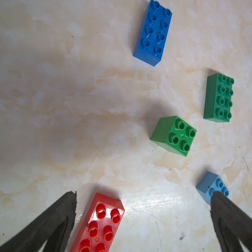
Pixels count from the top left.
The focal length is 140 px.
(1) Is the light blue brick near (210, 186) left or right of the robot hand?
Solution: right
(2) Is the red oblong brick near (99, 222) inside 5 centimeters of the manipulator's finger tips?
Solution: No
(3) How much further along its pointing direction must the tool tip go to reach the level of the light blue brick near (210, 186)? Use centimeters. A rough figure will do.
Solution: 7
